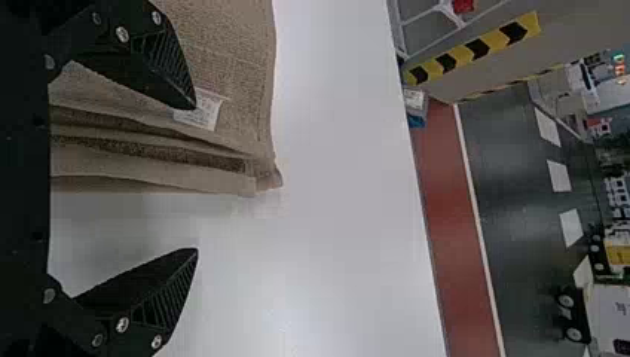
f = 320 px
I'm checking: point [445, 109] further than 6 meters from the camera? no
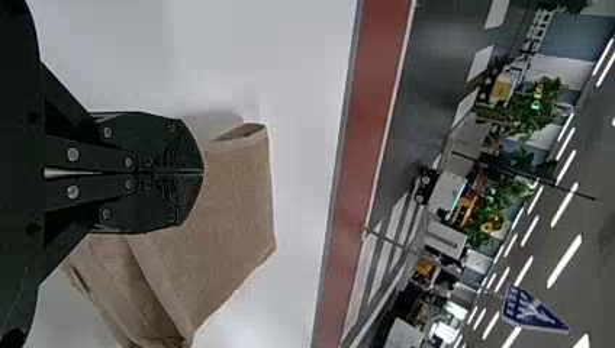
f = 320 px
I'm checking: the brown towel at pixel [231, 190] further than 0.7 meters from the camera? no
